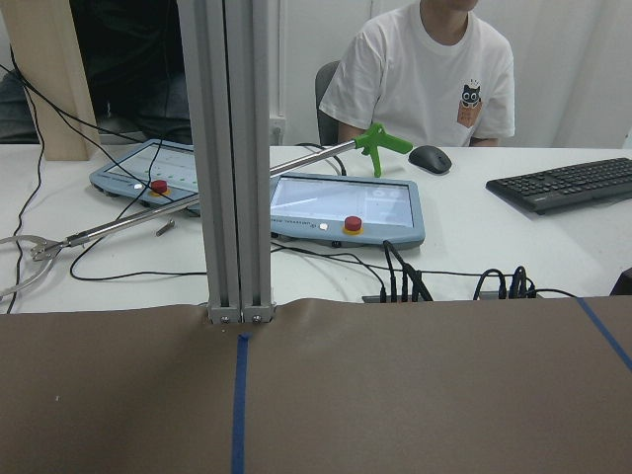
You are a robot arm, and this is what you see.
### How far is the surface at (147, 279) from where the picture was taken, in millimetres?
705mm.

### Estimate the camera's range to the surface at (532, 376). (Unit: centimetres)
45.3cm.

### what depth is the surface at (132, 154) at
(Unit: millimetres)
991mm.

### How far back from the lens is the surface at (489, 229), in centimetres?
88.0cm.

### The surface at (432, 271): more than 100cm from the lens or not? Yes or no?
No.

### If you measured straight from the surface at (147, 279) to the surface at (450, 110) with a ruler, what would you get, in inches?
37.9in.

